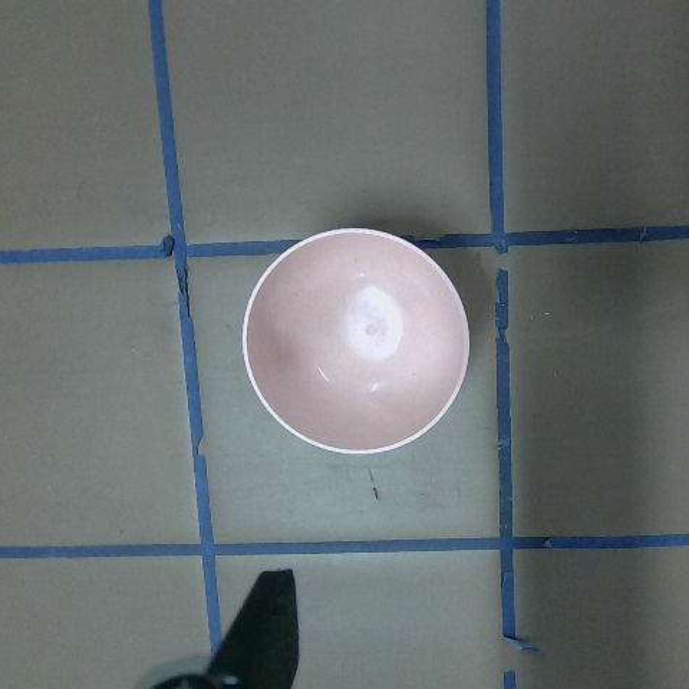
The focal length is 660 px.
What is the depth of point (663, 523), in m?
0.517
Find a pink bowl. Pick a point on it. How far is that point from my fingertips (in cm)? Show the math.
Where the fingertips would meet: pixel (494, 585), depth ≈ 16.0 cm
Pink bowl: pixel (355, 333), depth ≈ 49.4 cm
Ahead = object depth - fingertip depth = 49.4 - 16.0 = 33.4 cm
Right of the fingertips ≈ -7.9 cm
Down from the fingertips ≈ -6.5 cm
Distance = √(ahead² + right² + down²) = √(33.4² + (-7.9)² + (-6.5)²) = 34.9 cm
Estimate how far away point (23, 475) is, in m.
0.526
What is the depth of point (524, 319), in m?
0.496
